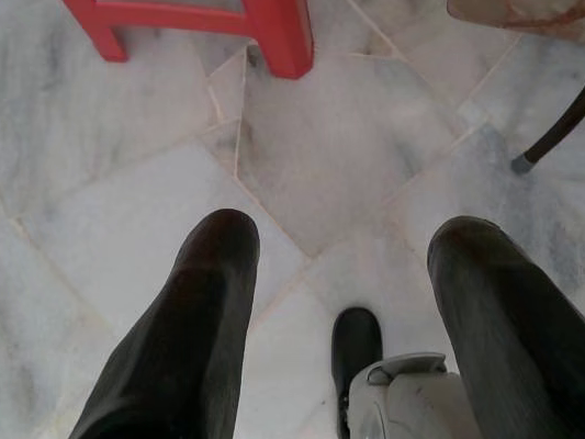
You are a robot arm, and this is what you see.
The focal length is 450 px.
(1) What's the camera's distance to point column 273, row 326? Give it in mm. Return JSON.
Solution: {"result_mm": 650}
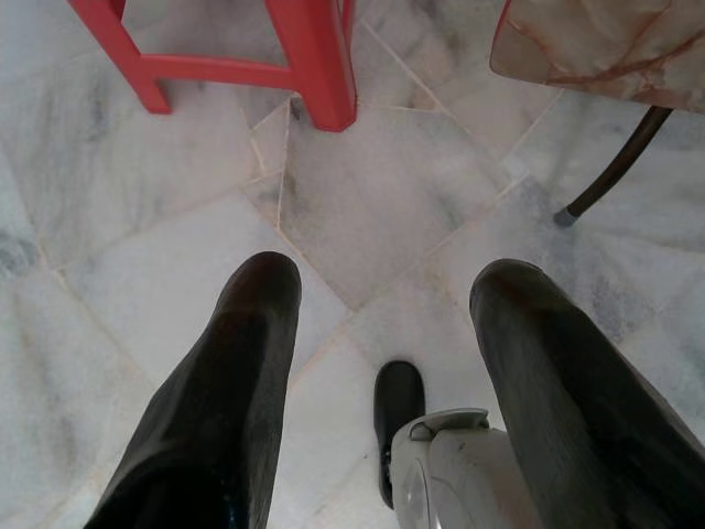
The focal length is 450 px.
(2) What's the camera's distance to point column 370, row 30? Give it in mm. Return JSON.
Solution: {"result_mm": 716}
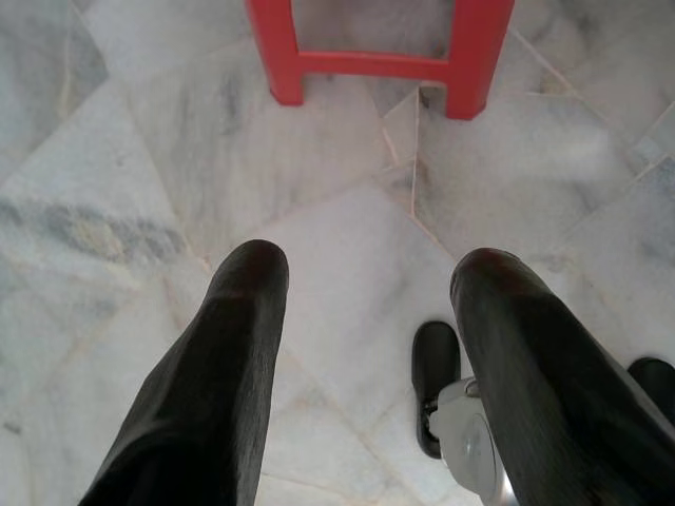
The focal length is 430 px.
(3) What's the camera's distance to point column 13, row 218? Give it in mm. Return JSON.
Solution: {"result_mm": 760}
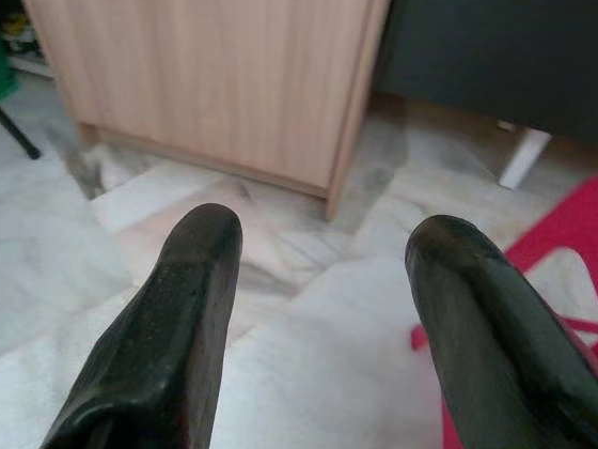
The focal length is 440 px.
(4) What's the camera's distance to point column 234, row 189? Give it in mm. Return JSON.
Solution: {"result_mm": 945}
